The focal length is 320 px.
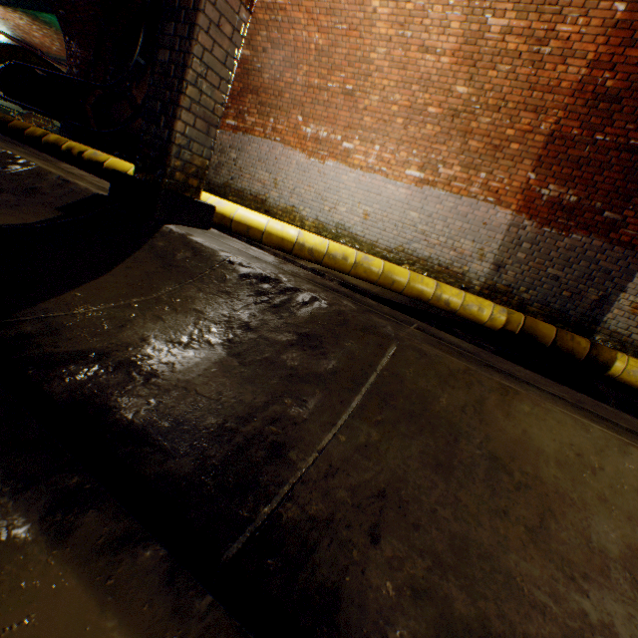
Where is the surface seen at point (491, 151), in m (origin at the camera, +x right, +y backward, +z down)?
(3.14, -5.80, -3.05)

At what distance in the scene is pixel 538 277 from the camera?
5789 mm

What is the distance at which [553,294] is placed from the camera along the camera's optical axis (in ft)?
18.8

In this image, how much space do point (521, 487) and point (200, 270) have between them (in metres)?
2.00

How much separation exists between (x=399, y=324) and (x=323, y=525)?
1.43 m

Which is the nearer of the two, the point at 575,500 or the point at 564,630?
the point at 564,630

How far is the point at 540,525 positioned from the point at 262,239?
444 centimetres

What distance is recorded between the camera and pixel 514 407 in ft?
4.91

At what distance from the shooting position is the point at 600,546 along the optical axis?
1078 mm

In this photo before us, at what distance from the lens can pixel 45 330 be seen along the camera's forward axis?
127 centimetres

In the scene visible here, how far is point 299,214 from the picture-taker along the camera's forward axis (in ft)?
25.2

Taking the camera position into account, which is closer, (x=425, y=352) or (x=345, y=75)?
(x=425, y=352)

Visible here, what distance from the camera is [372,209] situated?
6.94 meters

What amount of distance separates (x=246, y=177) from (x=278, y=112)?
1.69 m

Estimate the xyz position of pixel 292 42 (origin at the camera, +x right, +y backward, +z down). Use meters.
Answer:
(-0.55, -6.67, -5.79)

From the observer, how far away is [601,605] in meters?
0.92

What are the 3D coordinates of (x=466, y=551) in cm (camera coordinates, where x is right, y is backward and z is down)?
(44, -95, 69)

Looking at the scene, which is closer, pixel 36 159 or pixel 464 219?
pixel 36 159

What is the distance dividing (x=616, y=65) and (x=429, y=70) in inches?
105

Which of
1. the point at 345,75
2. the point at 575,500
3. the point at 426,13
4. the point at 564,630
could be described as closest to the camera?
the point at 564,630

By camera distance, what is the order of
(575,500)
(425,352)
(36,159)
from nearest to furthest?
(575,500) < (425,352) < (36,159)

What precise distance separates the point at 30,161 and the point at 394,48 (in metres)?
5.98

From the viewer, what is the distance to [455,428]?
4.54ft
